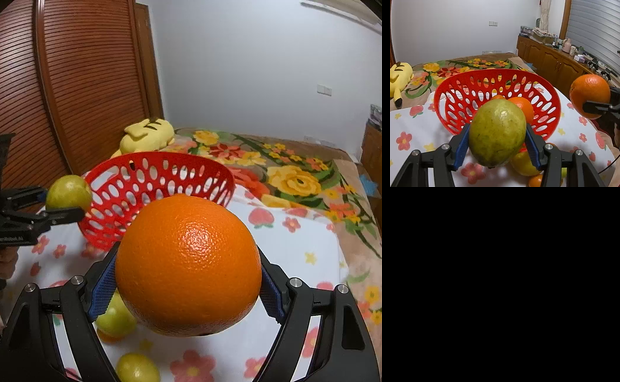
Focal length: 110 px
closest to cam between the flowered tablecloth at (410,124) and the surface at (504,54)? the flowered tablecloth at (410,124)
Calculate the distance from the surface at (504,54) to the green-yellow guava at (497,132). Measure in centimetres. 145.8 cm
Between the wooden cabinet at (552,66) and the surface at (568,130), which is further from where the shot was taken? the wooden cabinet at (552,66)
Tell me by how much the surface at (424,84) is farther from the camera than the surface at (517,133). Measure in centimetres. 64.1 cm
